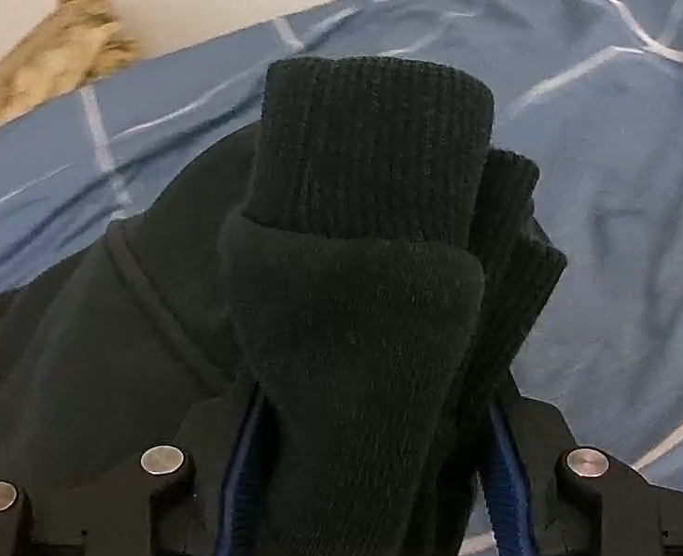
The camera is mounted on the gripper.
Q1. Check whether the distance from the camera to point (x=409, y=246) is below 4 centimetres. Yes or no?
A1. No.

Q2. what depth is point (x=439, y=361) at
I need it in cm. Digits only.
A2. 8.6

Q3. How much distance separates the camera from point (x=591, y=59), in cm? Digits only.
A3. 38.5

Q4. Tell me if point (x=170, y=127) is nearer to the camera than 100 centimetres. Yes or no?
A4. Yes.

